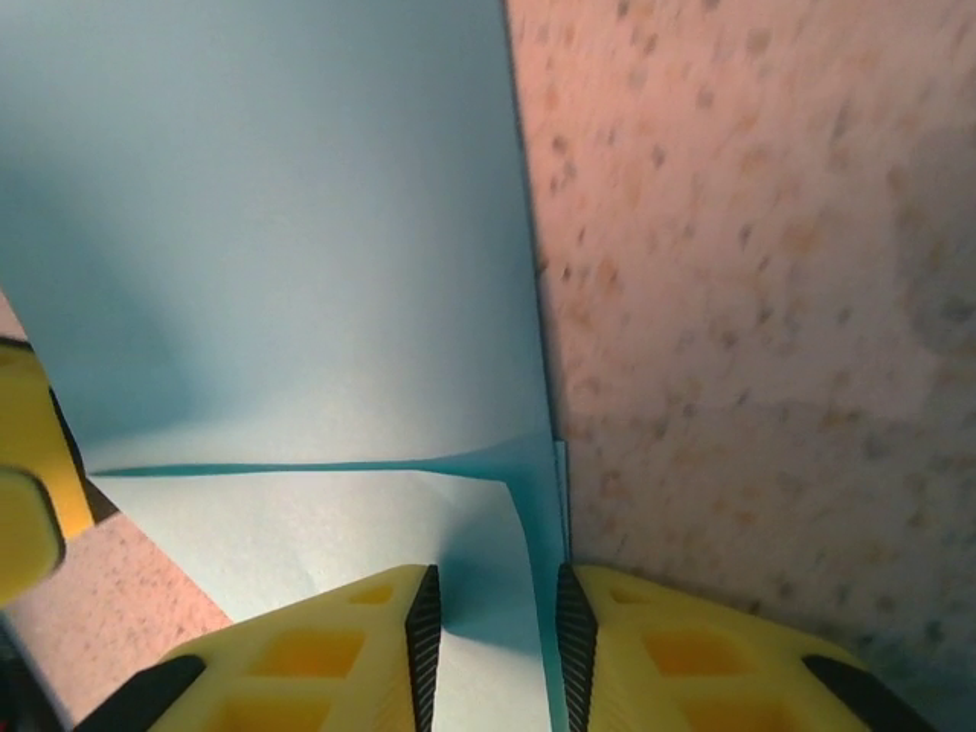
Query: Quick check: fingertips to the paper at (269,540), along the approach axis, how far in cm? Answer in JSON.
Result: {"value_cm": 2.2}
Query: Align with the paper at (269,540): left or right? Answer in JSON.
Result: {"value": "left"}
